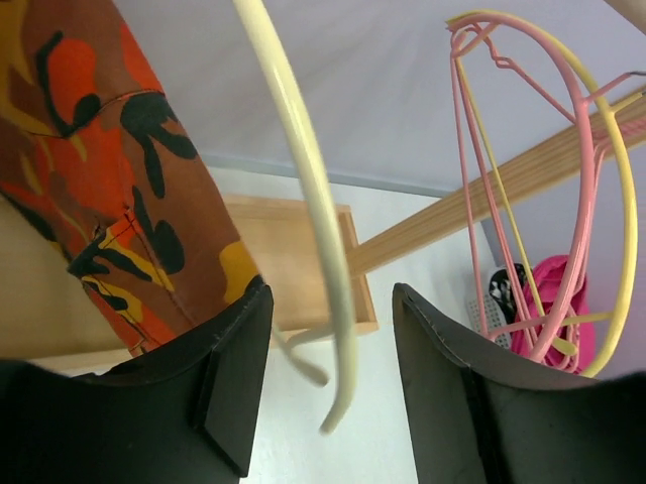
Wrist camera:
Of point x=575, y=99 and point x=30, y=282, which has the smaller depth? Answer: The closer one is point x=575, y=99.
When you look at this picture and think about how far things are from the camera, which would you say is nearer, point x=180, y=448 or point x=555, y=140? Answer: Point x=180, y=448.
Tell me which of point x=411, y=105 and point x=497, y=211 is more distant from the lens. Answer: The more distant is point x=411, y=105.
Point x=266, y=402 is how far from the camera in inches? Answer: It's 22.7 in away.
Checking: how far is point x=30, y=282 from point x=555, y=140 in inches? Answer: 24.7 in or so.
